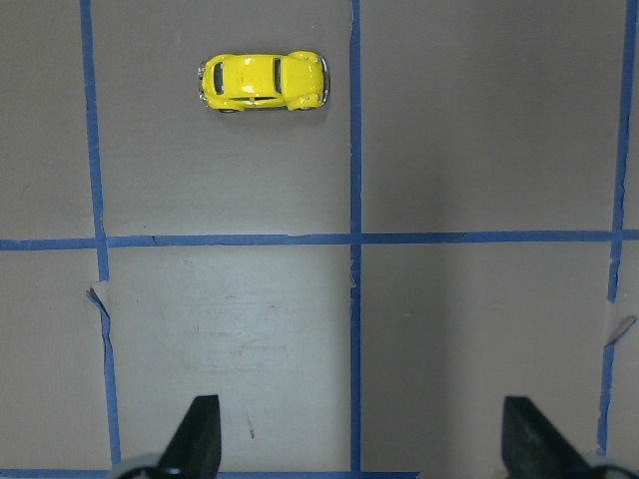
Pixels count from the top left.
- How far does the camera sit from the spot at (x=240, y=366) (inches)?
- Approx. 17.8 inches
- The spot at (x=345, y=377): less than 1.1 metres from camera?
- Yep
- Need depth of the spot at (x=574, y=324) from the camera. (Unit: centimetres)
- Approx. 44.2 centimetres
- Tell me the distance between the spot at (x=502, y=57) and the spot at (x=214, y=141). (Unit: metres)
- Approx. 0.271 metres
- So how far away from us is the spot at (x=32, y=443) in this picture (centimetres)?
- Approx. 46.8 centimetres
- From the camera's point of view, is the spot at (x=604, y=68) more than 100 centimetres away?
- Nope
